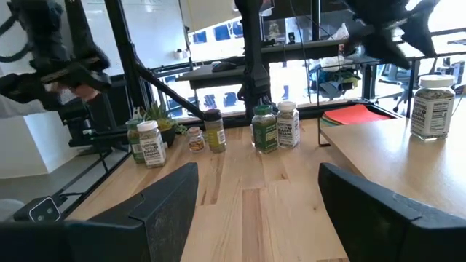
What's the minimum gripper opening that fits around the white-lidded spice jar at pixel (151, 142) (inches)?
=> It's about 1.9 in across.
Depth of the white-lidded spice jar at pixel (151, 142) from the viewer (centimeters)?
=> Maybe 54.9 cm.
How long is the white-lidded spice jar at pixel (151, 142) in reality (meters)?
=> Somewhere around 0.113 m.
